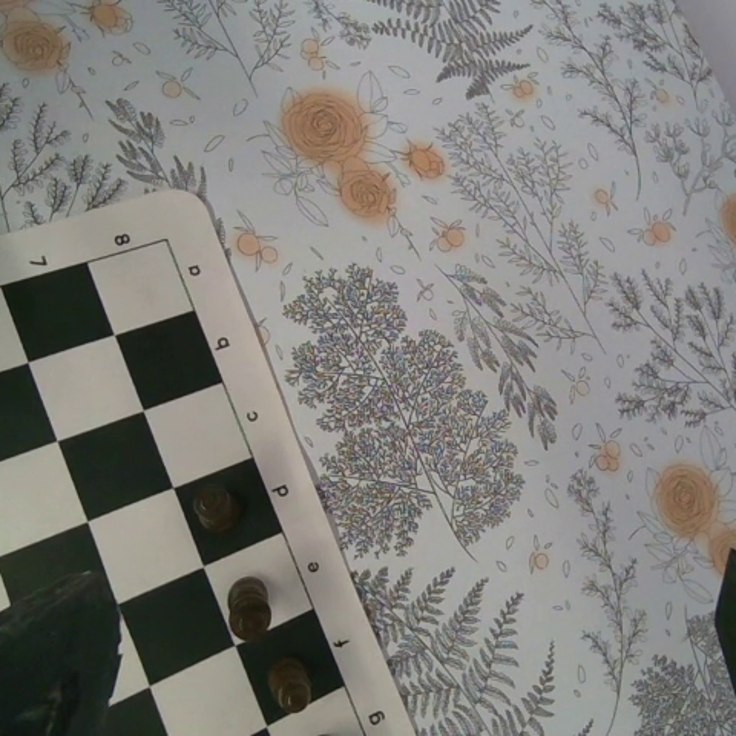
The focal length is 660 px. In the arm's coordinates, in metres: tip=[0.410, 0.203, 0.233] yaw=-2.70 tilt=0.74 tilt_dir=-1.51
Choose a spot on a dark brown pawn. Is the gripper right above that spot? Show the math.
Dark brown pawn: at (246, 601)
Where the gripper would land: (285, 557)
Offset right in the image: about -0.018 m
Offset up in the image: about -0.016 m
Image right, in the arm's axes = (cos(yaw), sin(yaw)) = (cos(-2.70), sin(-2.70)) = (-0.904, -0.427)
Image up, in the arm's axes = (-sin(yaw), cos(yaw)) = (0.427, -0.904)
Move = offset right * image right + offset up * image up = -0.018 * (-0.904, -0.427) + (-0.016) * (0.427, -0.904) = (0.009, 0.022) m
Goal = tip + move = (0.410, 0.203) + (0.009, 0.022) = (0.419, 0.225) m
Length of the move = sqrt(0.009^2 + 0.022^2) = 0.024 m
Lined up (within 0.02 m)? 0.024 >= 0.02, so no
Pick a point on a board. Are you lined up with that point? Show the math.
Board: at (20, 382)
Where the gripper would land: (285, 557)
Offset right in the image: about -0.117 m
Offset up in the image: about 0.074 m
Image right, in the arm's axes = (cos(yaw), sin(yaw)) = (cos(-2.70), sin(-2.70)) = (-0.904, -0.427)
Image up, in the arm's axes = (-sin(yaw), cos(yaw)) = (0.427, -0.904)
Move = offset right * image right + offset up * image up = -0.117 * (-0.904, -0.427) + 0.074 * (0.427, -0.904) = (0.137, -0.017) m
Goal = tip + move = (0.410, 0.203) + (0.137, -0.017) = (0.547, 0.186) m
Length of the move = sqrt(0.137^2 + (-0.017)^2) = 0.138 m
Lined up (within 0.02 m)? 0.138 >= 0.02, so no
